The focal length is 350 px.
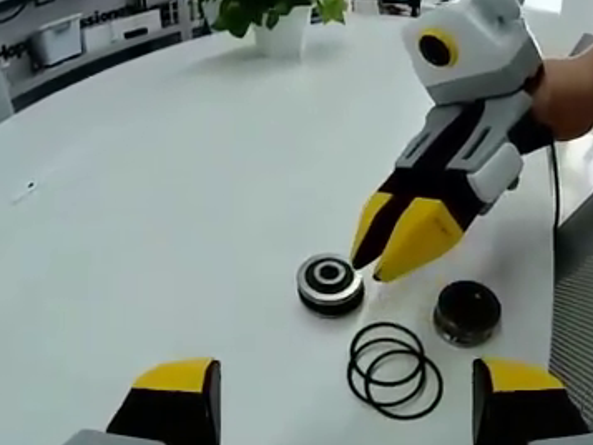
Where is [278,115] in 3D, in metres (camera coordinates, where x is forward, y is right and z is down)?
(0.493, -0.029, -0.152)

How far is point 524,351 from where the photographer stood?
7.07 inches

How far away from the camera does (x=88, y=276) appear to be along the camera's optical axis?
0.267m

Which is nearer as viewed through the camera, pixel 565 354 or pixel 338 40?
pixel 565 354

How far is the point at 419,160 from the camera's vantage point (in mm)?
210

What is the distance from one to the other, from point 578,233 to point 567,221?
20 millimetres

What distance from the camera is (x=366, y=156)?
0.381 m

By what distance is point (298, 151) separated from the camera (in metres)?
0.400

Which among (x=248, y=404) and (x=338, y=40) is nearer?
(x=248, y=404)

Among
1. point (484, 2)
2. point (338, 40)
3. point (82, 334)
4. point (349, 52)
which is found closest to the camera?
point (484, 2)

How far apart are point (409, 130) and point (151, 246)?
0.334m

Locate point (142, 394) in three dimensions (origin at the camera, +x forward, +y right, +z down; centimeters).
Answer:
(8.7, -4.7, 4.9)

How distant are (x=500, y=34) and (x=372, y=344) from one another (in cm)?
20.1

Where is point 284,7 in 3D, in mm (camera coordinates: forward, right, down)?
(678, -45, -468)

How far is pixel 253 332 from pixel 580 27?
534.3 centimetres

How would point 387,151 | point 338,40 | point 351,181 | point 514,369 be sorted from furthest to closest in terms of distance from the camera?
point 338,40 → point 387,151 → point 351,181 → point 514,369

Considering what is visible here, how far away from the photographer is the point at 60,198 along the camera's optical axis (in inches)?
14.59

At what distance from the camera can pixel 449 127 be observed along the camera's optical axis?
20.8 cm

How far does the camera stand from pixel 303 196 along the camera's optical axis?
0.329m

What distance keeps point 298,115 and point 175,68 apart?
0.521 metres

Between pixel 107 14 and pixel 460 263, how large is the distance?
297.4 cm

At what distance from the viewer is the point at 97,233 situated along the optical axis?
311 mm

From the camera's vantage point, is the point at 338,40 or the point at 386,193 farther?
the point at 338,40
